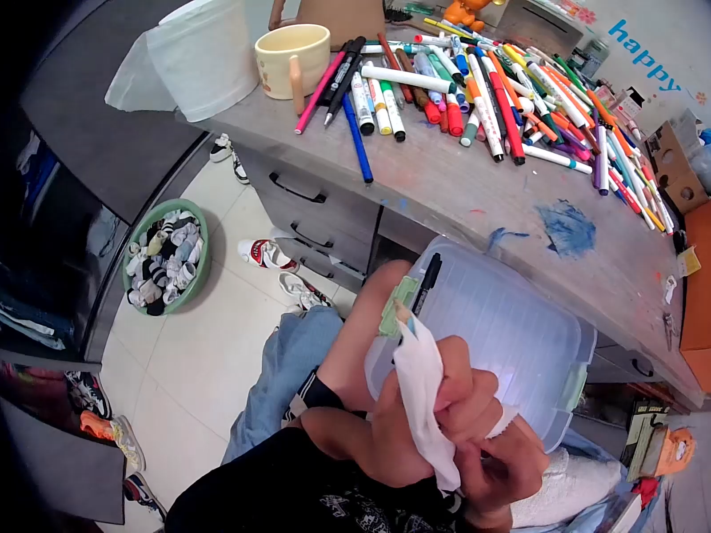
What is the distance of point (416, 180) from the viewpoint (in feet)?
0.823

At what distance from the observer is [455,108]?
0.898 ft

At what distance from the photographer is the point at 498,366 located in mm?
281

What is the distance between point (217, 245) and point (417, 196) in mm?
1042

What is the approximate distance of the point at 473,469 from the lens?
14.3 cm

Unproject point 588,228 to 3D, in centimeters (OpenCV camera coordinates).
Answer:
(28.6, -5.1, 24.6)

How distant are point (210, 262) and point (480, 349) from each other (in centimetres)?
108.6

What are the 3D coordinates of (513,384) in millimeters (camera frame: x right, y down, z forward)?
(193, 148, 275)

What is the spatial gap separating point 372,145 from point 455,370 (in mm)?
230

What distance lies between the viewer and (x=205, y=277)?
1053mm

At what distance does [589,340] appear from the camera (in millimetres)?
288

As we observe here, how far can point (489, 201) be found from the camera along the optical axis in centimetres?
24.8

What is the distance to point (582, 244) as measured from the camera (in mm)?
238

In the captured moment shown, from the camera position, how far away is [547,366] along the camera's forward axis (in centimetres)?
28.4

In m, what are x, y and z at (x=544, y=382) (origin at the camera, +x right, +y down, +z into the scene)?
(0.247, 0.157, 0.276)
